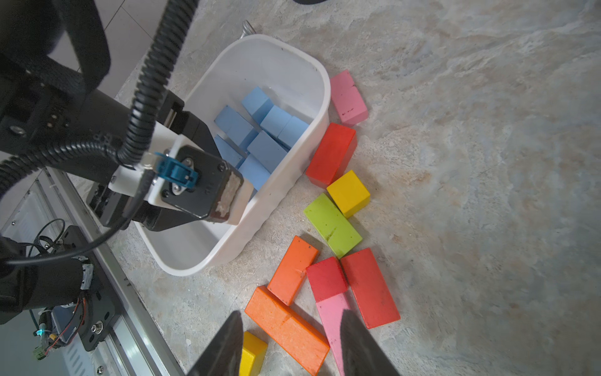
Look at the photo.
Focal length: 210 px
**Question:** If you subtract the horizontal image position of the yellow block near (349, 193) from that of the blue block near (257, 103), measured from the left edge, is the result positive?
**Answer:** no

**Question:** If someone meant to list the yellow block near (349, 193) and the blue block near (257, 103) from left to right but mistakenly went right to left, which would they name first, the blue block near (257, 103) or the yellow block near (349, 193)?
**Answer:** the yellow block

**Question:** Does a band rising from the image's bottom edge touch the green block near (339, 232) before it touches the blue block near (257, 103)?
**Answer:** yes

